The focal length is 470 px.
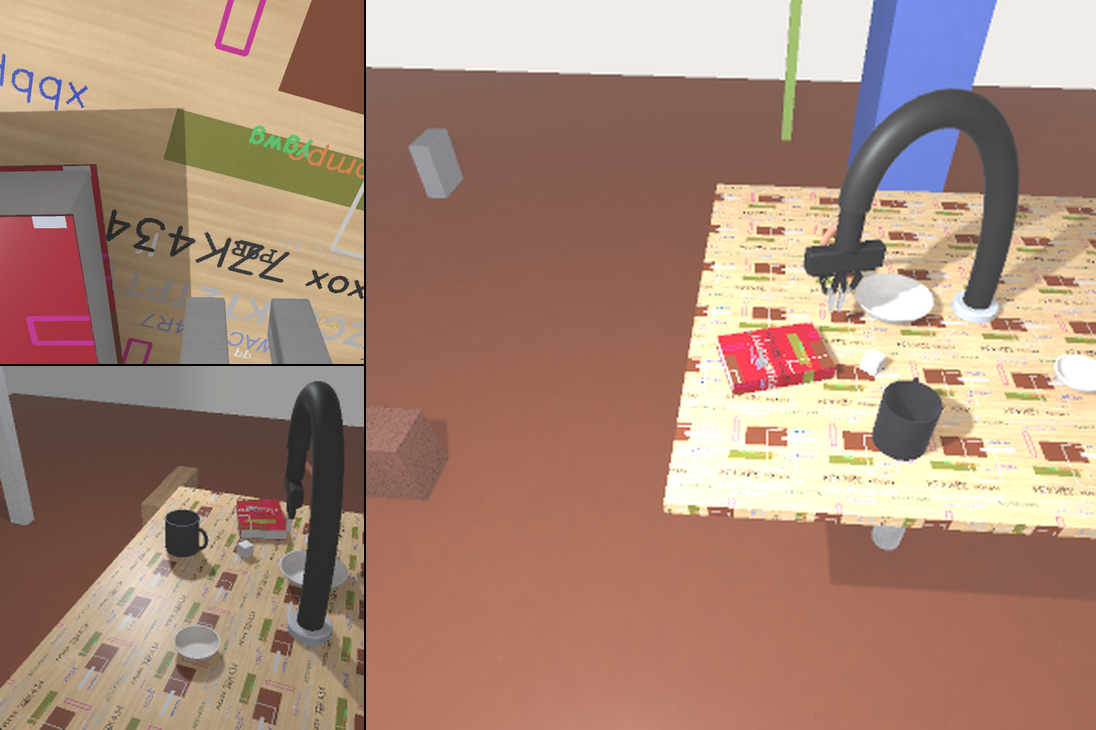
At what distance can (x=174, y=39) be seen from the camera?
0.12 metres

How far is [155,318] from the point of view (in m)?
0.17

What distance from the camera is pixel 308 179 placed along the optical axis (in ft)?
0.46

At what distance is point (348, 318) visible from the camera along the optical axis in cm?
16.5

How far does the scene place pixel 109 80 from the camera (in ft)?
0.42

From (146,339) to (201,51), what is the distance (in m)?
0.11

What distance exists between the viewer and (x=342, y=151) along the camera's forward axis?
0.14m

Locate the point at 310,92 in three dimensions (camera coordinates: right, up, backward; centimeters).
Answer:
(3.5, 2.5, -12.9)

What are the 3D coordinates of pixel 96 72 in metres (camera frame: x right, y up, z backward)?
(-0.023, 0.030, -0.128)

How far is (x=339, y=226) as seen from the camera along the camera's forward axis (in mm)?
148

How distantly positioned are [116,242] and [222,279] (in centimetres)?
3.8

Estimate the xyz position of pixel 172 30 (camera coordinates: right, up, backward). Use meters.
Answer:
(-0.002, 0.040, -0.122)

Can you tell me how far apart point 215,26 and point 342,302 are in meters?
0.10

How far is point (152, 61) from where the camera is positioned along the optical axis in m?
0.13

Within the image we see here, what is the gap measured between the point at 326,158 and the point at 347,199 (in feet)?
0.05

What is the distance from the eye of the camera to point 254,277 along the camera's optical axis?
6.24 inches
